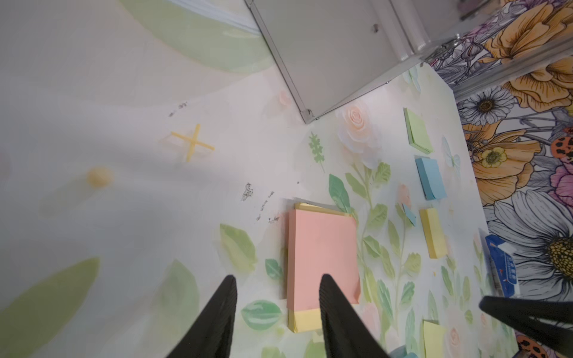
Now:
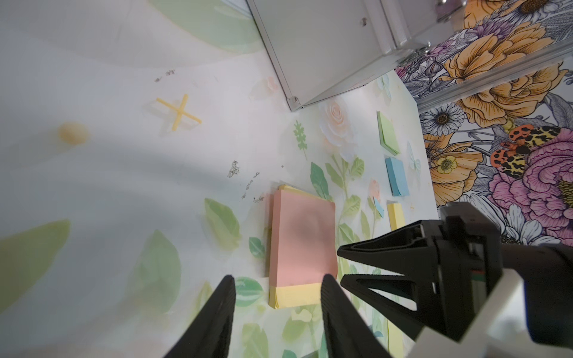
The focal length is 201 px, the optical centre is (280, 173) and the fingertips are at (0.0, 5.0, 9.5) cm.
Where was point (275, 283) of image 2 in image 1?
[293, 305]
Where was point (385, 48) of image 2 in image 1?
[400, 54]
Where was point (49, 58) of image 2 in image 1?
[73, 111]
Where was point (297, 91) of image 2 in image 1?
[310, 104]
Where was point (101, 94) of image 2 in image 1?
[121, 136]
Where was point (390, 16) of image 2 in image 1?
[404, 20]
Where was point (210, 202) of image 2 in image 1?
[225, 227]
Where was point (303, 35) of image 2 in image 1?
[311, 47]
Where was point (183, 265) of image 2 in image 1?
[201, 292]
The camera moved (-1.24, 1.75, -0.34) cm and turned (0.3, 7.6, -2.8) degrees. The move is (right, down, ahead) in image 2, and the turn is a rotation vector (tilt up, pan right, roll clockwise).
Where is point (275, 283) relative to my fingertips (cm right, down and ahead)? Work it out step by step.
Match in image 1: (293, 305)
Lens distortion: small, but non-square pixels can throw off triangulation
Depth ≈ 16.2 cm
Right of the camera ≈ -0.4 cm
Down from the camera ≈ 8.4 cm
From the fingertips = (right, down, depth) − fingertips = (-0.4, 8.4, 16.2) − (0.0, 5.0, 9.5) = (-0.4, 3.4, 6.7) cm
Between the fingers? no
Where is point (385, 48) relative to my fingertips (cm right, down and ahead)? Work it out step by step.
Match in image 1: (400, 54)
Lens distortion: small
Without the rotation = (400, 54) rotated by (-0.3, -7.6, 2.8) degrees = (371, 68)
Parallax in y = 68 − 48 = 20 px
Pixels from centre = 68 − 173 = -105 px
Depth = (focal length × move down − pixels from centre × move ahead) / parallax = (201 × 1.75 − (-105) × (-0.34)) / 20 = (351.75 − 35.7) / 20 = 316.05 / 20 = 15.8 cm
Right of the camera ≈ 8.2 cm
Down from the camera ≈ -9.2 cm
From the fingertips = (right, down, depth) − fingertips = (8.2, -9.2, 15.8) − (0.0, 5.0, 9.5) = (8.2, -14.2, 6.3) cm
Between the fingers? no
